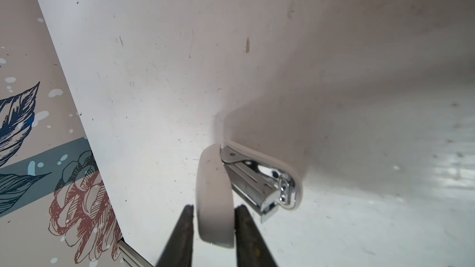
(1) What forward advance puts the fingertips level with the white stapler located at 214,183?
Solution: 0.3 inches.
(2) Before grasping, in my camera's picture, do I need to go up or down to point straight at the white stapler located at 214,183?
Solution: Up.
